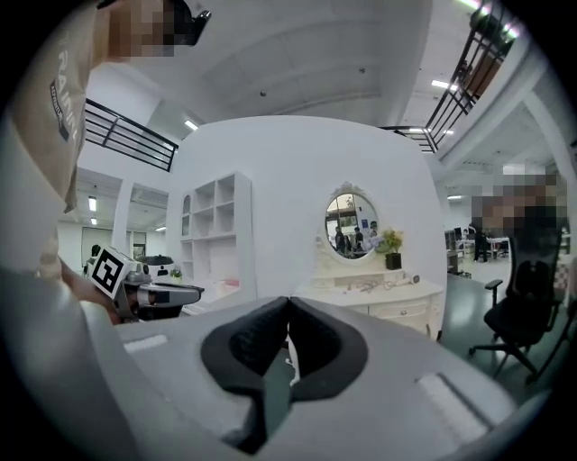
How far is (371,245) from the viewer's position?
0.974m

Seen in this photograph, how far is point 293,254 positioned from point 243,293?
0.609 metres

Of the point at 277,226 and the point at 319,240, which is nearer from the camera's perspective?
the point at 319,240

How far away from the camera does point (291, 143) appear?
1.421 m

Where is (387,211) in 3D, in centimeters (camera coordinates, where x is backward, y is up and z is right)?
(-103.6, 15.8, 85.8)

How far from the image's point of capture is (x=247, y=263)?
131.2cm

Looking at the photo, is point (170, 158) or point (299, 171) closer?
point (299, 171)

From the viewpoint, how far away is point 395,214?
1.010m

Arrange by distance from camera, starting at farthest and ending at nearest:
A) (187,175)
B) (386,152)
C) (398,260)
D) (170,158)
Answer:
(170,158), (187,175), (386,152), (398,260)

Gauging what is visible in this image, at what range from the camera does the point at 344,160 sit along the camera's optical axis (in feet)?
3.954

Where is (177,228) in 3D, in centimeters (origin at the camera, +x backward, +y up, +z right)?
(-195.0, 1.6, -190.9)

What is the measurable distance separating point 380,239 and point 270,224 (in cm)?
101.6

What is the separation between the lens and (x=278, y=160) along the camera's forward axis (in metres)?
1.449

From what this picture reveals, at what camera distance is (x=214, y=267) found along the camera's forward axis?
159.1cm

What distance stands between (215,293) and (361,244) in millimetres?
1332

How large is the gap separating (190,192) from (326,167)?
1.696 meters

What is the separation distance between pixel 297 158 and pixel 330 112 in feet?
15.273

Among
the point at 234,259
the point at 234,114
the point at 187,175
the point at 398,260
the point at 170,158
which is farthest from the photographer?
the point at 234,114

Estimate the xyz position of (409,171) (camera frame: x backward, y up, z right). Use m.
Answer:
(-0.998, 0.556, 1.162)

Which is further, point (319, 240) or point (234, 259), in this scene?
point (234, 259)

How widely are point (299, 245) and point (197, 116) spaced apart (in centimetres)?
520.8

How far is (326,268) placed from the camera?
3.717 ft

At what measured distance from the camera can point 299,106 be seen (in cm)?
427.5
